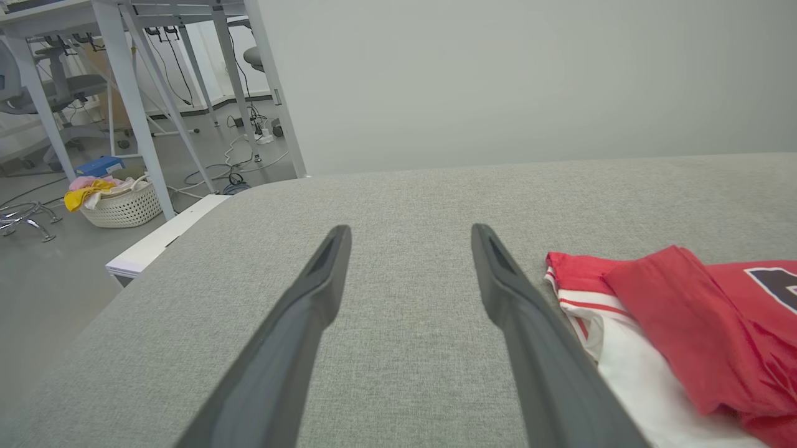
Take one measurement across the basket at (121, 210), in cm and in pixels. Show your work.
Actual size: about 13.3 cm
Opposite edges: (115, 194), (127, 227)
Apparent size = sqrt((127 - 115)^2 + (227 - 194)^2) = 35 px
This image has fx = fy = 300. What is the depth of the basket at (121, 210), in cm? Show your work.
Depth = focal length * actual size / apparent size = 300 * 13.3 / 35 = 114.0 cm
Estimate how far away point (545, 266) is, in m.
0.26
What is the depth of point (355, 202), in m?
0.39
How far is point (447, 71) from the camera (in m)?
0.61
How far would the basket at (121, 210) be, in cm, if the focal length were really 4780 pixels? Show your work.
Depth = focal length * actual size / apparent size = 4780 * 13.3 / 35 = 1816.4 cm
